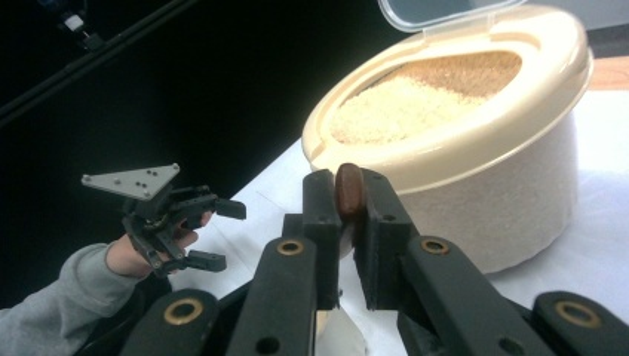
1. Is the spot at pixel (x=201, y=51) or the spot at pixel (x=427, y=163) the nearer one?
Should be the spot at pixel (x=427, y=163).
2. Estimate the real-world distance between the tub at (x=473, y=149) and the spot at pixel (x=76, y=169). Measure in centimeters.
My estimate is 117.3 centimeters.
3. Compute the depth of the spot at pixel (x=459, y=94) in camera coordinates. Measure in centimeters.
That's 25.7 centimeters.
4. the depth at the tub at (x=473, y=149)? Measure in centimeters.
16.4 centimeters or so.
5. How far away from the viewer does the spot at pixel (x=76, y=169) sit? Measure in centimeters.
That's 100.0 centimeters.
